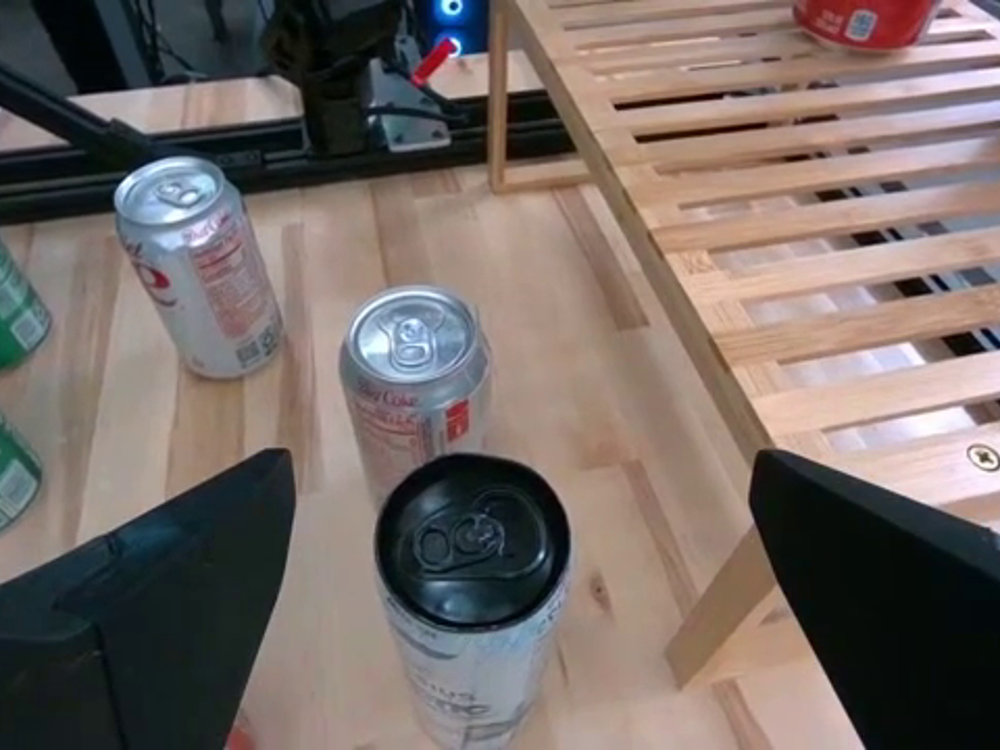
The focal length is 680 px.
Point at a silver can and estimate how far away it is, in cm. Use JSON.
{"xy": [182, 219], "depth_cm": 33.4}
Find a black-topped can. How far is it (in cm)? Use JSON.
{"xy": [473, 542], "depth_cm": 18.7}
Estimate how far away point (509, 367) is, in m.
0.427
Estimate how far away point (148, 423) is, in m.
0.399
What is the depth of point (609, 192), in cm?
28.7
